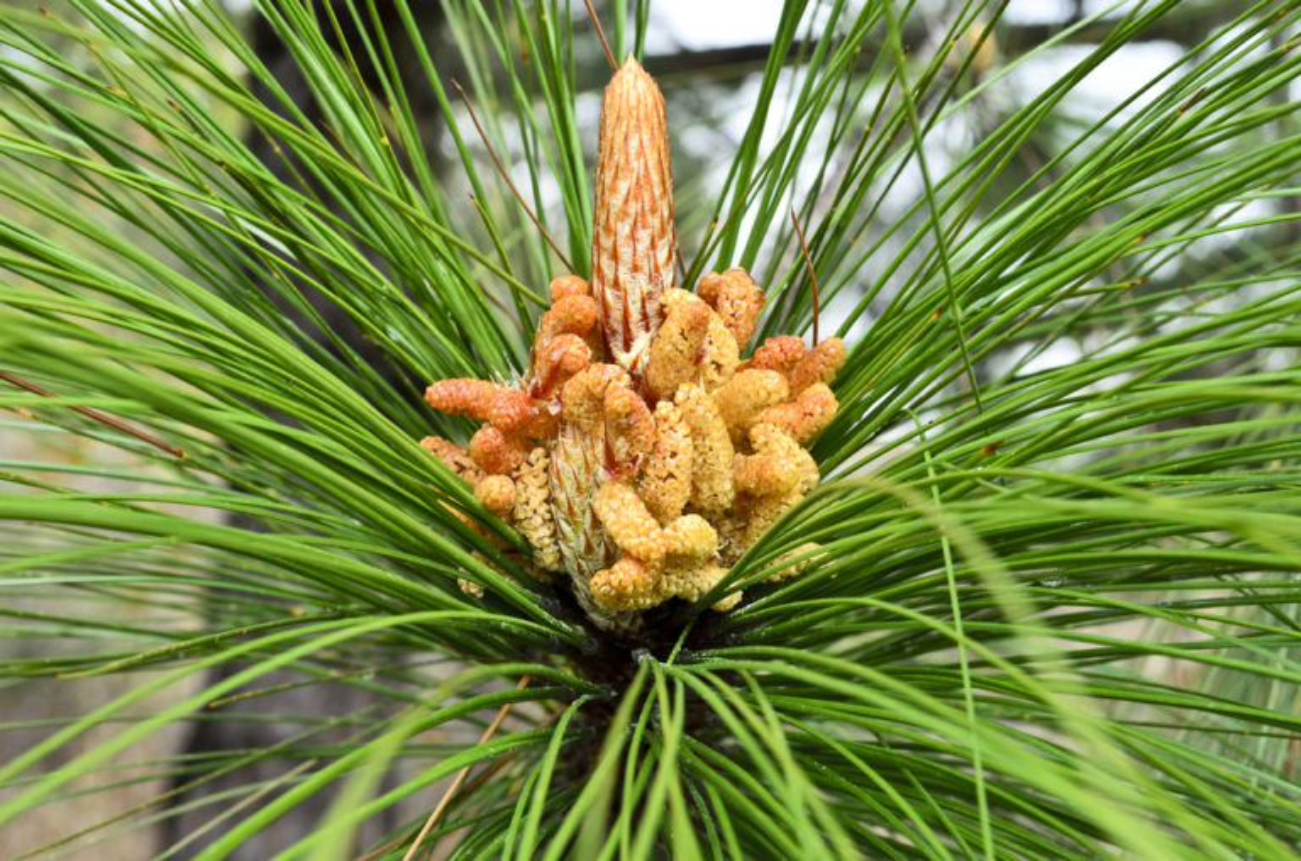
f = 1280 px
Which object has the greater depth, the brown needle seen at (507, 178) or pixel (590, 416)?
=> The brown needle seen at (507, 178)
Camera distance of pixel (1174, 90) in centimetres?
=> 16.8 cm
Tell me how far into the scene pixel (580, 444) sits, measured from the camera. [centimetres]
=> 18.3 cm
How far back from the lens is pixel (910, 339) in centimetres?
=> 18.6 cm
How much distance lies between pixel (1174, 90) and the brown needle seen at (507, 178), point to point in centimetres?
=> 10.0 cm
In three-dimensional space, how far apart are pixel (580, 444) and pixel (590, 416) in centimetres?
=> 0.6 cm
